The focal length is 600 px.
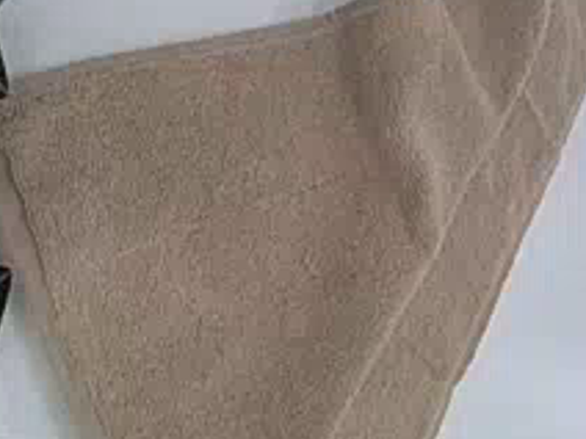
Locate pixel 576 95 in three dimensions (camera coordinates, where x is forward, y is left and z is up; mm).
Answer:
(458, -205, 92)

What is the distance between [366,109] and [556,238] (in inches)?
9.07

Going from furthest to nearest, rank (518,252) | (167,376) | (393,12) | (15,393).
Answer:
(518,252) > (393,12) > (167,376) > (15,393)

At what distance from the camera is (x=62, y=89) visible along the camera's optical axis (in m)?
0.22

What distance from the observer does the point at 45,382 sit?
0.739ft

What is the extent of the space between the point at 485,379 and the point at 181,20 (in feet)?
0.97

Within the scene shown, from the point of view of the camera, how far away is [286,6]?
0.29 m

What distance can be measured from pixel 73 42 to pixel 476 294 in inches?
10.66

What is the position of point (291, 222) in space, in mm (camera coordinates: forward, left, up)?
(289, 2, -1)

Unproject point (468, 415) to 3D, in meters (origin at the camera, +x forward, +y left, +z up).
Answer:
(0.398, -0.108, -0.122)

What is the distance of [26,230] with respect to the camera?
21.7cm

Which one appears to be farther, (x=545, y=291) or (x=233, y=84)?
(x=545, y=291)

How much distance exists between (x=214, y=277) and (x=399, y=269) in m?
0.10

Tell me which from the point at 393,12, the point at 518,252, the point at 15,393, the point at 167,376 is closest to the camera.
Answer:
the point at 15,393

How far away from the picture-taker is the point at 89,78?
0.749 feet

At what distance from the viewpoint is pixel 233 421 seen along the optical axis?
270mm

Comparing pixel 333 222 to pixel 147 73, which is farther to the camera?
pixel 333 222

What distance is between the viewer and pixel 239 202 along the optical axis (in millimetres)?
275

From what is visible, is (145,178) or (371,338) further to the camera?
(371,338)

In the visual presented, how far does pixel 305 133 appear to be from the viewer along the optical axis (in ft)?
0.96

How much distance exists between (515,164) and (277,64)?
200mm

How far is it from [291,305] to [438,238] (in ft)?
0.28

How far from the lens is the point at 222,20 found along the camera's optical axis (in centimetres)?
27.2
